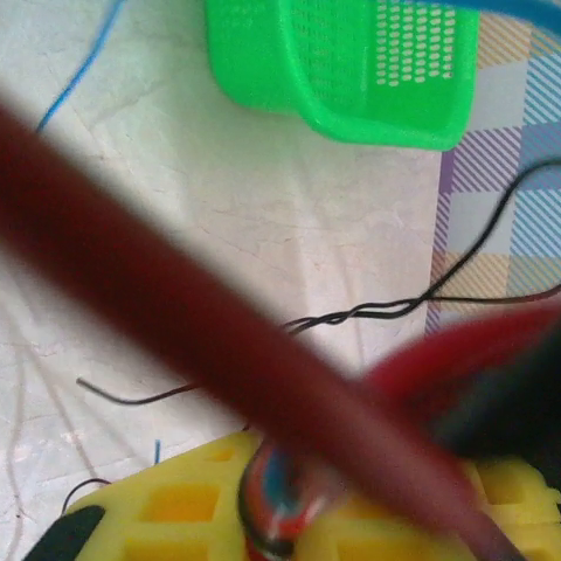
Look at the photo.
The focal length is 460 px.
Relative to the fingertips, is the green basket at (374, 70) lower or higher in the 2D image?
Higher
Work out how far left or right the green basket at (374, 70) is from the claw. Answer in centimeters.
Right 10.4 centimeters
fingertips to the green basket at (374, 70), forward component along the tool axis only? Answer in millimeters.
About 413 millimeters
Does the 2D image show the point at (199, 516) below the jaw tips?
Yes
